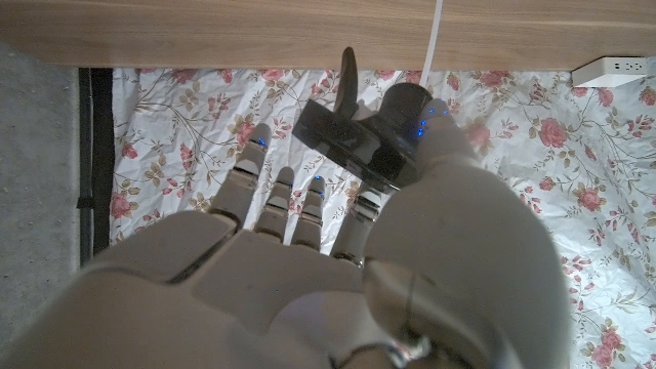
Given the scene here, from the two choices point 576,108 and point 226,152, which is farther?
point 576,108

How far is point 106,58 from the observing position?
18.34 inches

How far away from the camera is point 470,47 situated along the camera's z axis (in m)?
0.51

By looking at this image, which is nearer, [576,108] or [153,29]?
[153,29]

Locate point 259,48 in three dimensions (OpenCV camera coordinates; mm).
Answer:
(-148, -272, 469)

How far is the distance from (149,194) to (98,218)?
130 mm

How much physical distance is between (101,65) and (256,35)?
34.8 cm

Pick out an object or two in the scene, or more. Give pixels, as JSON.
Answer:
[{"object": "dark spray cap", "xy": [361, 136]}]

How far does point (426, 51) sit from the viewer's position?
1.698 feet

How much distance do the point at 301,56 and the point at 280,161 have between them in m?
0.22

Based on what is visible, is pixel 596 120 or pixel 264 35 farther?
pixel 596 120

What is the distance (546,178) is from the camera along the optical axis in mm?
571

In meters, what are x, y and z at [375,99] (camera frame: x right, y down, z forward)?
(0.111, -0.218, 0.584)

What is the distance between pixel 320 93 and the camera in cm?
56.5

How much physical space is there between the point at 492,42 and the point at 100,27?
751 millimetres

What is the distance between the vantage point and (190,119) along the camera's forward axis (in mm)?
535

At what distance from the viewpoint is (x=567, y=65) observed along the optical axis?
2.042ft

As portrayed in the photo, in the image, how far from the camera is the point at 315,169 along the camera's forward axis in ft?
1.82
